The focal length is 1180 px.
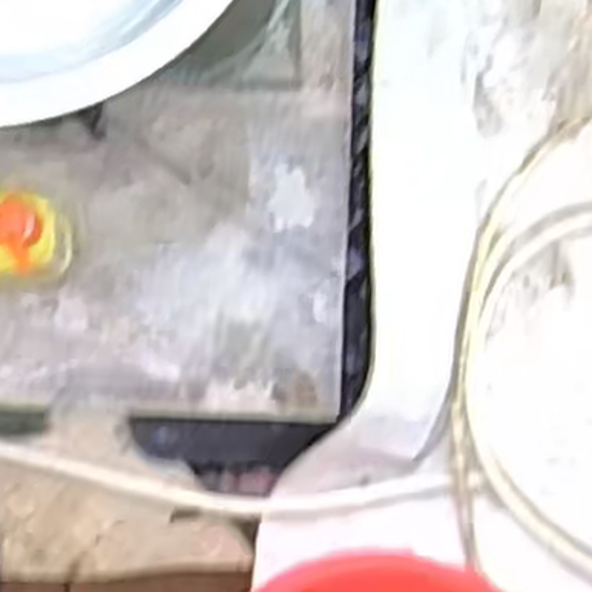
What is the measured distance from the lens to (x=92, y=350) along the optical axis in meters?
1.092

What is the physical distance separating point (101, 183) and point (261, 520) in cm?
34.8

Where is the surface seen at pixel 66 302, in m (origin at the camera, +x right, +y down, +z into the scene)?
(-0.213, 0.006, 1.090)

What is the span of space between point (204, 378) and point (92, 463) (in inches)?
5.19

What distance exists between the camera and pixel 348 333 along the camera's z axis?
1.105 meters

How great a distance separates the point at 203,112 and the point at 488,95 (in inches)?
12.24

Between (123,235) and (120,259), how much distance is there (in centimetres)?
2.3

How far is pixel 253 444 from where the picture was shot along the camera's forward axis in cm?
111.7

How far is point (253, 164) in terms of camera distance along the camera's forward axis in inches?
43.76

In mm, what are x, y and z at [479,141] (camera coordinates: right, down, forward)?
(188, -159, 1219)

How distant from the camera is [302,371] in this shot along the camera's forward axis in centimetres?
110.3

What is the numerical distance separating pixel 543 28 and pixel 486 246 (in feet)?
0.803

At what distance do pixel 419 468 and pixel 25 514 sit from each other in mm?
373

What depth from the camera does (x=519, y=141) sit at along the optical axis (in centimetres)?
123.3

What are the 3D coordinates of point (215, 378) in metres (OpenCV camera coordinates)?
(-0.075, 0.076, 1.103)

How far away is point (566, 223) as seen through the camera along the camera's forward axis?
1234 mm

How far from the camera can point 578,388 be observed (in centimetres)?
119.9

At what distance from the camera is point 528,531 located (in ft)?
3.687
